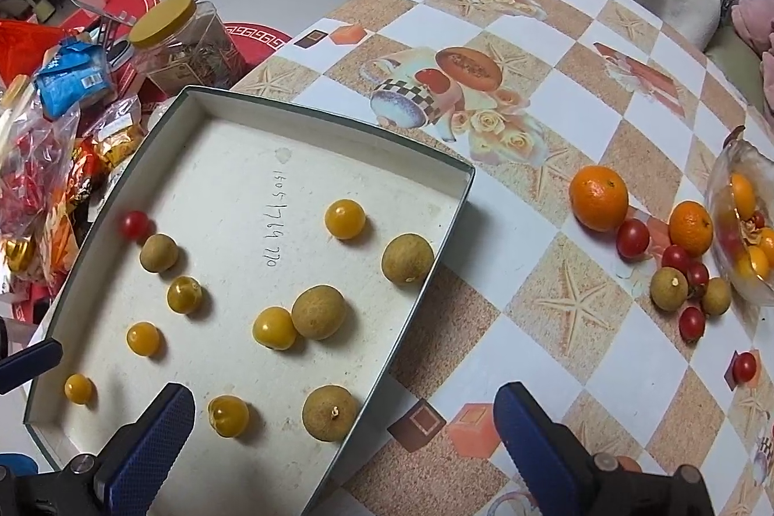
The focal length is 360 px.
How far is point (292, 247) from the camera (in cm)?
20.3
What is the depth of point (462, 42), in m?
0.224
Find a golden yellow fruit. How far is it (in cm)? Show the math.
Location: (272, 329)
Opposite edges: (256, 318), (295, 337)
Size in pixels = sqrt((295 - 256)^2 + (337 - 318)^2) = 43 px
Actual size: about 2.2 cm
Depth = focal length * actual size / size in pixels = 360 * 2.2 / 43 = 18.4 cm
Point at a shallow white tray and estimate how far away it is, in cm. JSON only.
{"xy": [211, 175], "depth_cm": 22.7}
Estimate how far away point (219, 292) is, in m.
0.204
